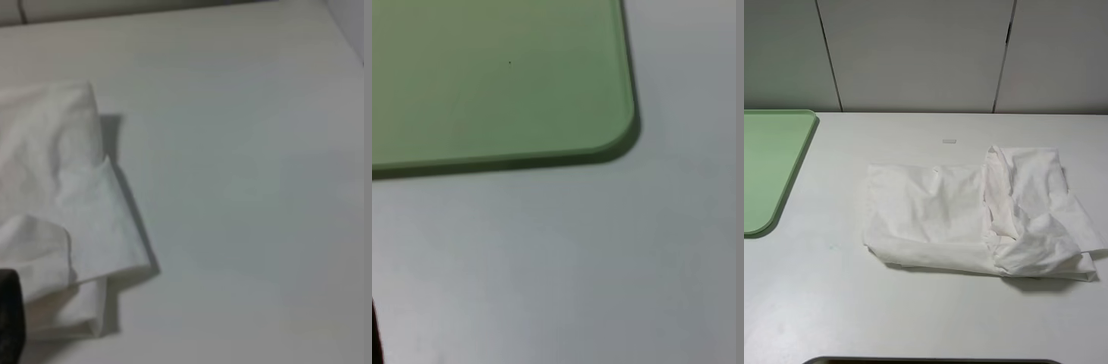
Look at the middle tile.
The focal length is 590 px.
Q1. Where along the depth axis is the spot at column 677, row 361, counting from the camera (cm)? Round it. Leave out the unit.
A1. 33

Q2. From this vantage point, how far off is the flat light-green plastic tray located at column 457, row 53 (cm)? Round it. Leave out the unit.
A2. 44

Q3. Camera-to-spot at column 442, row 111 range (cm)? Round it. Leave out the unit.
A3. 42

Q4. For this image, is the spot at column 631, row 362 less than 66 centimetres away from the camera? (yes/no)
A4. Yes

Q5. What's the camera depth reading for the spot at column 400, row 153 (cm)? Round it. Leave out the unit.
A5. 40

Q6. Camera distance of the spot at column 547, row 238 (cm)? Round it. Leave out the unit.
A6. 37

